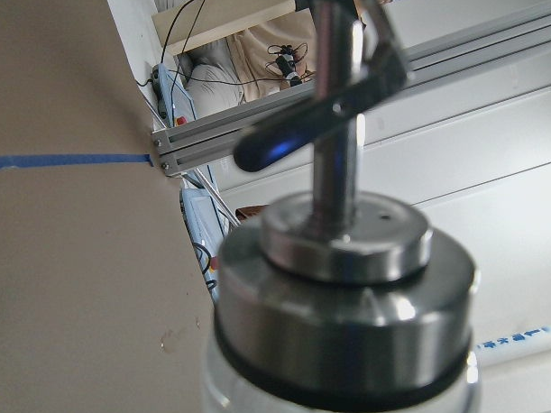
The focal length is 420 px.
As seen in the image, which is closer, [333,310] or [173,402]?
[333,310]

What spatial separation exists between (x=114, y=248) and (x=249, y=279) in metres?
0.279

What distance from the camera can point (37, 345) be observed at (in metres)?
0.277

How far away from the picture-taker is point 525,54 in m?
0.524

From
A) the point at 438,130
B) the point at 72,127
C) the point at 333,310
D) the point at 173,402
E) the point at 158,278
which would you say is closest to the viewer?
the point at 333,310

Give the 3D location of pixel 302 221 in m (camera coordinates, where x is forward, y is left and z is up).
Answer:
(0.185, -0.012, -0.007)

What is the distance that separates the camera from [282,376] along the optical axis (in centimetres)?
16.0

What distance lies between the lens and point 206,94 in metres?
1.390

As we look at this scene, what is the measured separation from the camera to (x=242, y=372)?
6.84 inches

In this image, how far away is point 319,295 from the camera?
161 millimetres

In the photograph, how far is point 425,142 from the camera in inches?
94.70

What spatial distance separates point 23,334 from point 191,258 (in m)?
0.337

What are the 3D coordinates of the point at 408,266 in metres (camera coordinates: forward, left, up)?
(0.171, -0.055, -0.025)

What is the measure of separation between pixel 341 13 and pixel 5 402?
0.897 ft

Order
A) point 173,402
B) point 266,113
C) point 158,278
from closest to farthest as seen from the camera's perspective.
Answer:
point 173,402 < point 158,278 < point 266,113

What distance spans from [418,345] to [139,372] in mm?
307

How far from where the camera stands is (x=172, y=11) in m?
1.161

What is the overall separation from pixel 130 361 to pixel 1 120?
0.226 m

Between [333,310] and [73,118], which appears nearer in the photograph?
[333,310]

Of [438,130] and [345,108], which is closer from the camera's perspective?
[345,108]

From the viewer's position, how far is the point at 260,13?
116.8cm

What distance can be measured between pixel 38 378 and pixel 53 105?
0.776 ft

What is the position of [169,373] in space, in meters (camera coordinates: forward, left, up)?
(0.440, 0.111, -0.176)
